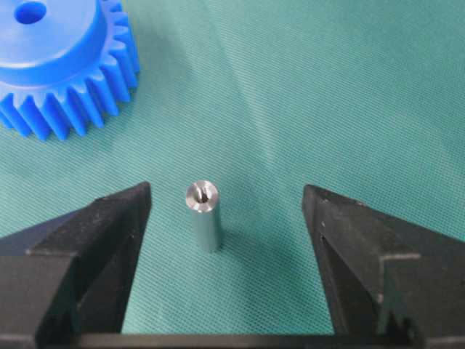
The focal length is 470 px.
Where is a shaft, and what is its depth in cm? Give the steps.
Pixel: (204, 214)
Endpoints: (191, 217), (220, 215)
Size in the image = √((220 − 191)² + (217 − 215)²) = 29 px
True size ≈ 1.1 cm
Depth = focal length × true size / size in the image = 470 × 1.1 / 29 = 17.8 cm
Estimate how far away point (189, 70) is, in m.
0.25
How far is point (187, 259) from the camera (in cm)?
20.2
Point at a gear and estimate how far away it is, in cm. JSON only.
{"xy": [66, 65], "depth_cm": 20.1}
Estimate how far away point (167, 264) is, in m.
0.20
